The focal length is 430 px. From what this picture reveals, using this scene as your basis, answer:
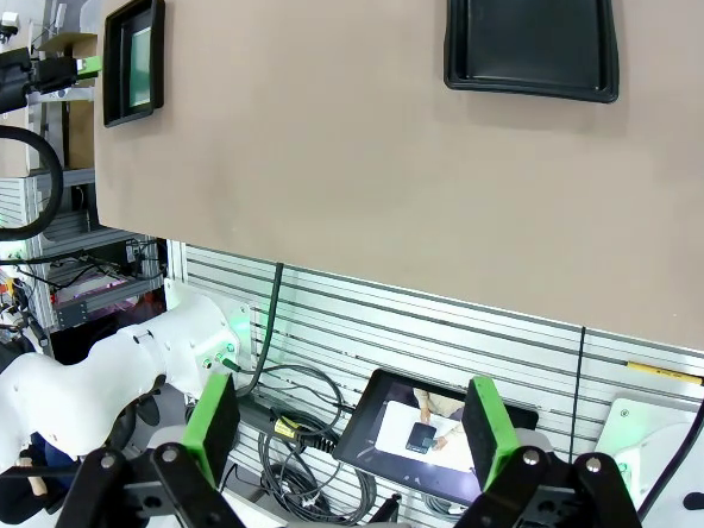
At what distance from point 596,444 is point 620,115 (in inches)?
16.47

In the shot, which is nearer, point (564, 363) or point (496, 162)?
point (496, 162)

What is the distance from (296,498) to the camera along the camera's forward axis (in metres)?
0.75

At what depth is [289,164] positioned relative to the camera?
0.45 m

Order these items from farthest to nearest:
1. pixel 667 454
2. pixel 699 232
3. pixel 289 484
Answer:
pixel 289 484
pixel 667 454
pixel 699 232

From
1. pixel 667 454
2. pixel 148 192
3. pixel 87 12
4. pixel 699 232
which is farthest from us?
pixel 87 12

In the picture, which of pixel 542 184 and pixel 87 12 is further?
pixel 87 12

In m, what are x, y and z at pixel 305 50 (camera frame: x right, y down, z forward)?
(-0.048, -0.222, 0.403)

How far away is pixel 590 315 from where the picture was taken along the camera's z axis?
0.33m

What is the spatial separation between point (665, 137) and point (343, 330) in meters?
0.50

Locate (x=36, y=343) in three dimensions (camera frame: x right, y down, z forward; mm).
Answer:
(-1262, 314, 1354)

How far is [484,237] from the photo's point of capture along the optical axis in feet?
1.19

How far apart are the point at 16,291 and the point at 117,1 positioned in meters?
1.37

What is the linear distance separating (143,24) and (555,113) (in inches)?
22.49

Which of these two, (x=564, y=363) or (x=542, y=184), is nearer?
(x=542, y=184)

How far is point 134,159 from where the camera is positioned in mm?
583

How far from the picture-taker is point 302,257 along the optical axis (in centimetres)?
46.5

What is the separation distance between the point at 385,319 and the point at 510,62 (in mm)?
382

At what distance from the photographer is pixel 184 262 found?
78.2cm

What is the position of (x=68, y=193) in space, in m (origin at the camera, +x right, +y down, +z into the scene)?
(-1.563, -0.396, 1.969)

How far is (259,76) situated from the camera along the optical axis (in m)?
0.44

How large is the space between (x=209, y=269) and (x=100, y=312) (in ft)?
4.34

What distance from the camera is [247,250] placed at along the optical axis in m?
0.50
